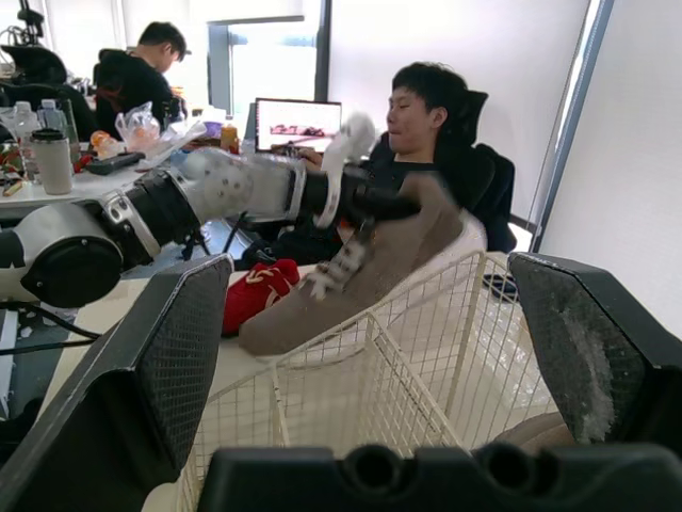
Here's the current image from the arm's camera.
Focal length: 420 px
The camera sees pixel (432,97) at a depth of 1.041 meters.
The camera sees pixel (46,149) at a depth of 1.003 meters.
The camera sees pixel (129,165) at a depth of 1.306 meters.
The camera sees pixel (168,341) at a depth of 0.067 meters.
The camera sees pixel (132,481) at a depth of 0.064 meters.
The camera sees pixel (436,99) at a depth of 1.042 meters.
